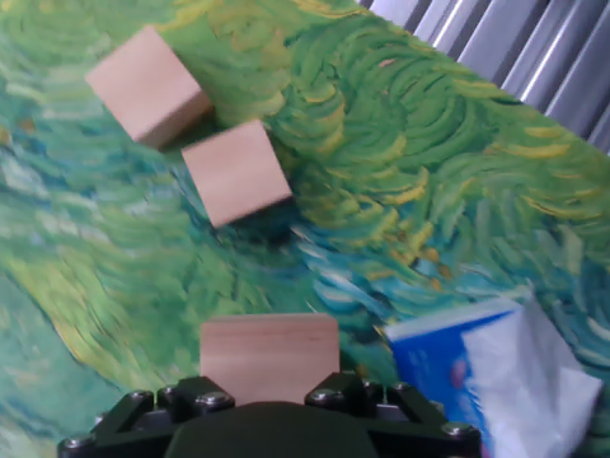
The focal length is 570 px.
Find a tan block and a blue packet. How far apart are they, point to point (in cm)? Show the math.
Tan block: at (144, 84), depth ≈ 40.3 cm
Blue packet: at (426, 344), depth ≈ 40.5 cm
Offset in the image plane ≈ 26.9 cm
Depth offset = 40.5 - 40.3 = 0.2 cm
Straight-line distance = √(offset in the image plane² + depth offset²) = √(26.9² + 0.2²) = 26.9 cm
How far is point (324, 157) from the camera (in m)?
0.456
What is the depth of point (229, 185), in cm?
40.3
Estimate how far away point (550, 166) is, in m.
0.447
